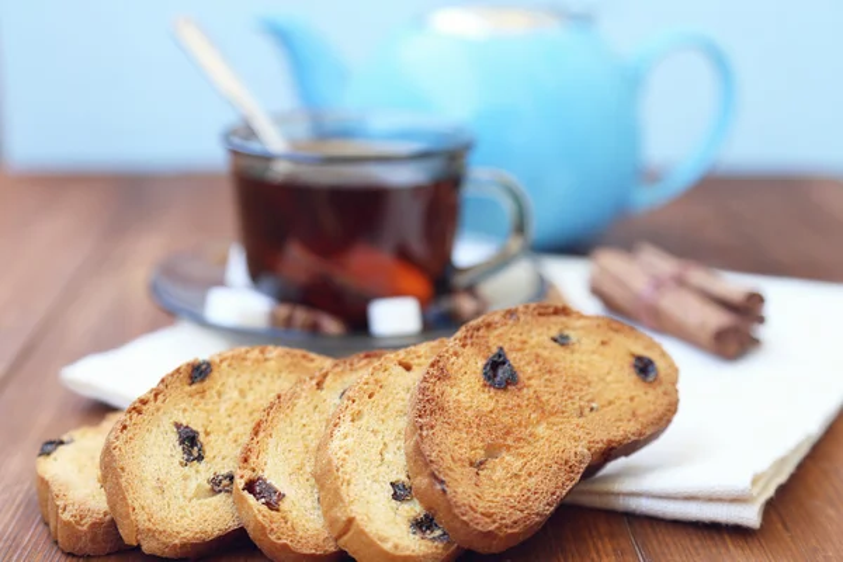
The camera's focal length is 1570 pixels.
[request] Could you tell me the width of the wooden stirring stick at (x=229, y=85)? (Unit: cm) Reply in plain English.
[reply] Somewhere near 0.9 centimetres.
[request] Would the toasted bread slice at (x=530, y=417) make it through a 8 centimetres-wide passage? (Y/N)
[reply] Y
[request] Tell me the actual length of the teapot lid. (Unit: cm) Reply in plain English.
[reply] Maybe 6.1 centimetres.
